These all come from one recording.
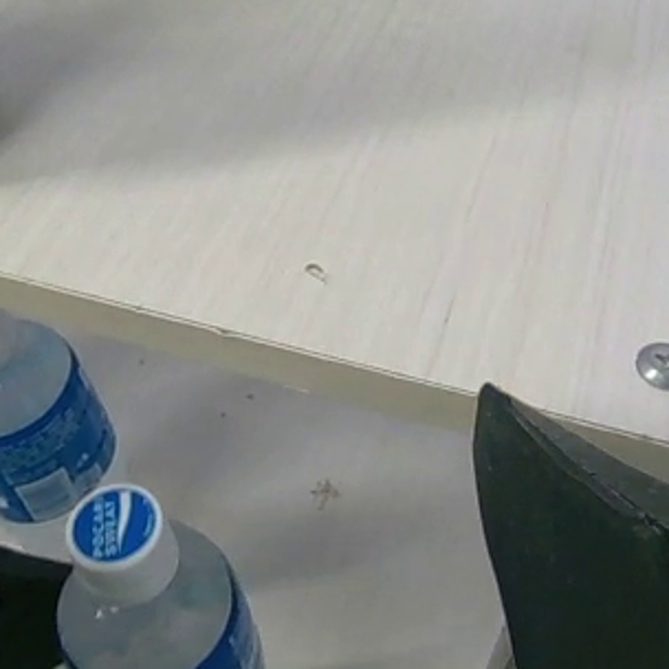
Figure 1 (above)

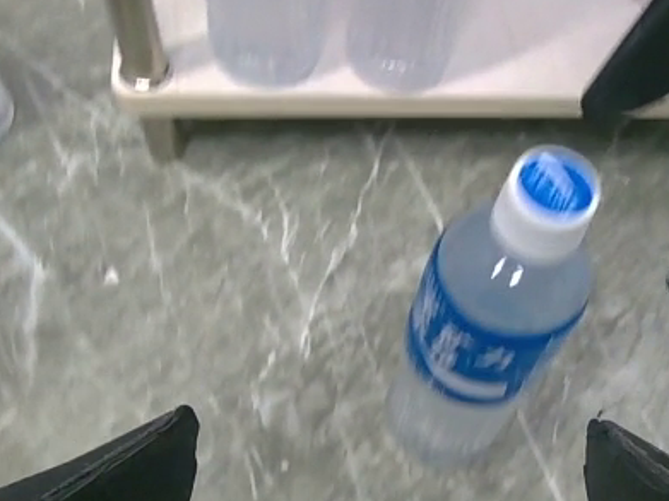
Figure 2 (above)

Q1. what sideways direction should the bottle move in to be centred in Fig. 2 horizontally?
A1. Left.

